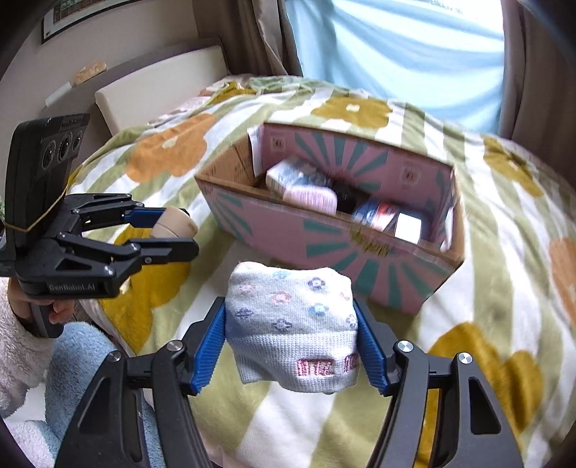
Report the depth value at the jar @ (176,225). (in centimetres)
15.0 centimetres
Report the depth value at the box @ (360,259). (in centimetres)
20.9 centimetres
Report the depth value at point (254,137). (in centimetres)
34.0 centimetres
